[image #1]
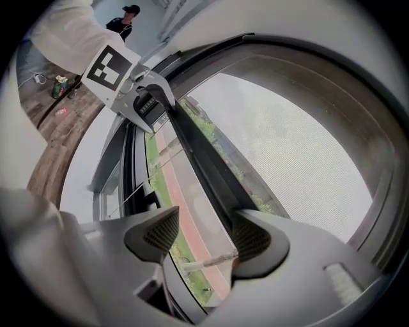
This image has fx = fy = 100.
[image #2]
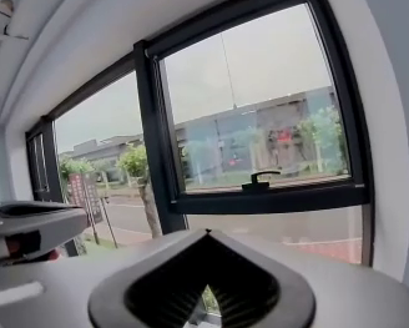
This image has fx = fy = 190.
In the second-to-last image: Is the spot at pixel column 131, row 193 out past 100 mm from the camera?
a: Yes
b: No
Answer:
a: Yes
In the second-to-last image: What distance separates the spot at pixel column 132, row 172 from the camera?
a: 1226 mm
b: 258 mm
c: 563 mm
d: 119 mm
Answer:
b: 258 mm
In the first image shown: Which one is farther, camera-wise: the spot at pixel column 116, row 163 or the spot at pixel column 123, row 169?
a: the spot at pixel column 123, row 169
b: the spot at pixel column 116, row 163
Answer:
b: the spot at pixel column 116, row 163
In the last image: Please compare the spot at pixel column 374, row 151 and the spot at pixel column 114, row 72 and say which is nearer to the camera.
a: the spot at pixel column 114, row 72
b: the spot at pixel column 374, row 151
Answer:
b: the spot at pixel column 374, row 151
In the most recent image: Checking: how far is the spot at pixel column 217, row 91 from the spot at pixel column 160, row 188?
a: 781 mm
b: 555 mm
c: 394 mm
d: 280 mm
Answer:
b: 555 mm
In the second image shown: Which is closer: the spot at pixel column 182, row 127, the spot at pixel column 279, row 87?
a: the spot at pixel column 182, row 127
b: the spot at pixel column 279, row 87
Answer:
b: the spot at pixel column 279, row 87
